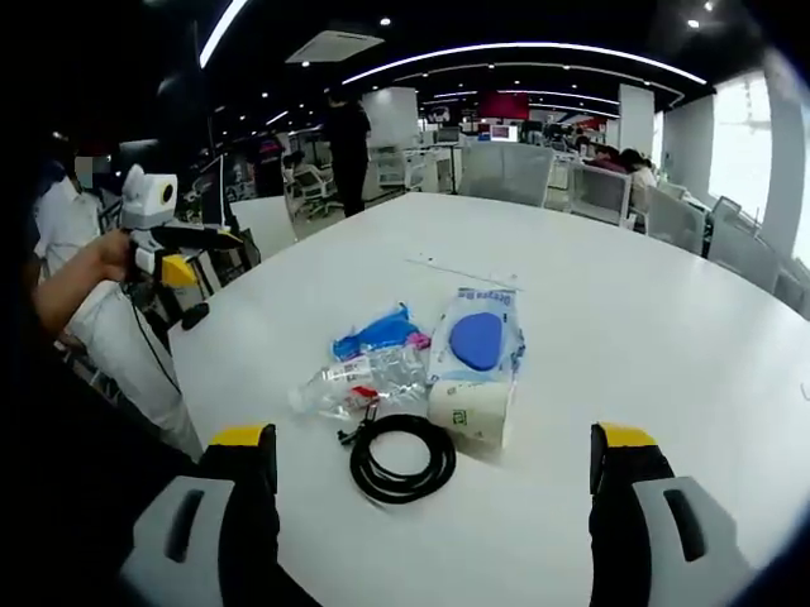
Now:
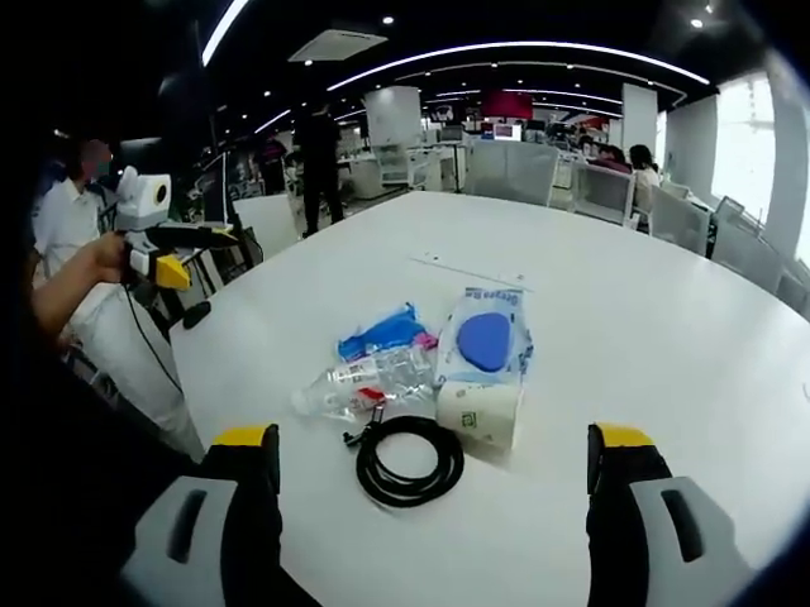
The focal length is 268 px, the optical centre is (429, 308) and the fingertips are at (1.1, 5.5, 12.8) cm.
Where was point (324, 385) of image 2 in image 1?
[319, 383]
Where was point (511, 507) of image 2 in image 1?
[504, 504]
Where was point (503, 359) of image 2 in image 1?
[495, 358]
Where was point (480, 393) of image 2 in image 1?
[470, 391]
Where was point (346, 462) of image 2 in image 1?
[340, 459]
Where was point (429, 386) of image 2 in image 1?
[422, 385]
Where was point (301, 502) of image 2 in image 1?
[298, 500]
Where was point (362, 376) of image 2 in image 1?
[356, 375]
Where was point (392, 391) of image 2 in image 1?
[386, 389]
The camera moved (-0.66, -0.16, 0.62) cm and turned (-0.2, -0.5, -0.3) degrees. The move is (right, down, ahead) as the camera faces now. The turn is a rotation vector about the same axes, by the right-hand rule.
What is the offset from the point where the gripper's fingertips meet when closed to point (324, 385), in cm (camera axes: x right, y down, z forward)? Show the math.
In image 1: (319, 383)
Lens distortion: small
With the camera's turn undone = (319, 383) rotated by (0.2, 0.5, 0.3) degrees = (321, 381)
Shift in y = 381 - 385 = -4 px, too small to triangulate
Depth by eye ≈ 29.4 cm
Right of the camera ≈ -12.6 cm
Down from the camera ≈ 9.2 cm
From the fingertips = (right, down, depth) - fingertips = (-12.6, 9.2, 29.4) - (1.1, 5.5, 12.8) = (-13.7, 3.7, 16.6) cm
If I closed now, would that point be between the fingertips? no
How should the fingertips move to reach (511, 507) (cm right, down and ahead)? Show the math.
In image 1: (504, 504)
Lens distortion: too large to triangulate
Depth by eye ≈ 20.7 cm
Right of the camera ≈ 8.4 cm
Down from the camera ≈ 20.3 cm
From the fingertips = (right, down, depth) - fingertips = (8.4, 20.3, 20.7) - (1.1, 5.5, 12.8) = (7.3, 14.8, 7.9) cm
If I closed now, would that point be between the fingertips? no
